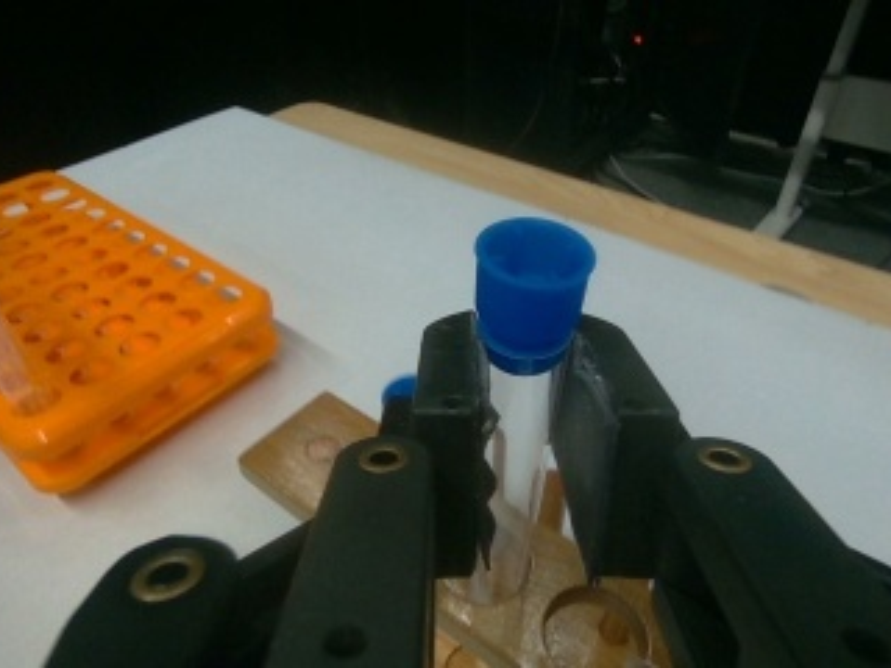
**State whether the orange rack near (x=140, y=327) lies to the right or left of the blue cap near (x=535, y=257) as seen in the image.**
left

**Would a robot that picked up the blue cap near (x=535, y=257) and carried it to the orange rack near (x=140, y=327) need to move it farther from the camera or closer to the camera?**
farther

